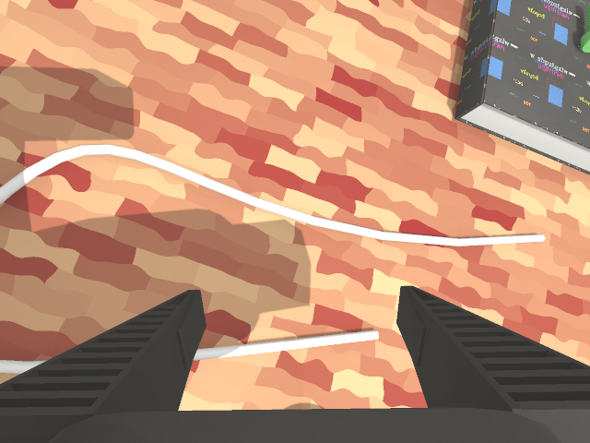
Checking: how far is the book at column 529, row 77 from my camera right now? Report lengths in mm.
206 millimetres
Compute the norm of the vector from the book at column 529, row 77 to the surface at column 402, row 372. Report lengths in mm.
207 millimetres
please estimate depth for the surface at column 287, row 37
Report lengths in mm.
194 millimetres
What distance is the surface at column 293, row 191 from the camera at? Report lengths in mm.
180 millimetres
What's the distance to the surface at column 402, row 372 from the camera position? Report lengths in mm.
180 millimetres
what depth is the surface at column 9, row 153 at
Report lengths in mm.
149 millimetres
